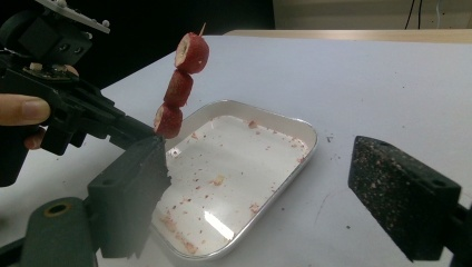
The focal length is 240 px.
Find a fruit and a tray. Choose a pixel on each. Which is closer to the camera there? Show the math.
Fruit: at (179, 88), depth: about 19.0 cm
Tray: at (239, 151), depth: about 23.3 cm
Depths: 19.0 < 23.3
Closer to the camera: fruit
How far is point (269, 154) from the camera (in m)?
0.22
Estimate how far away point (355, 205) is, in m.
0.17
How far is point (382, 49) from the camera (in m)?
0.33
